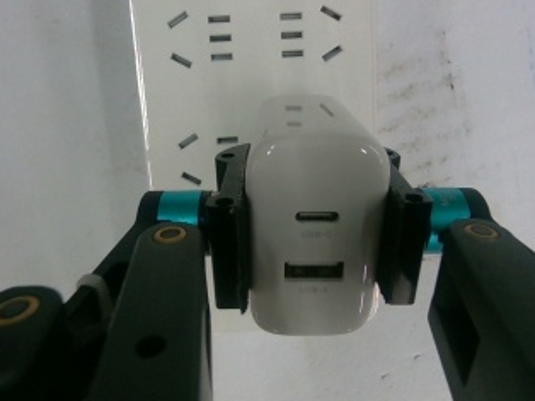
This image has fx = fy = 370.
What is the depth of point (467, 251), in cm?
6.9
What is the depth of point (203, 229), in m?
0.088
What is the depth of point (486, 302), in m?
0.058
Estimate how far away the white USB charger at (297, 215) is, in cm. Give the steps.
Physical span ≈ 3.2 cm
Opposite edges: (251, 215), (382, 215)
Span in the image = 382 - 251 = 131 px
Distance from the camera = focal length · physical span / span in the image = 370 · 3.2 / 131 = 9.0 cm
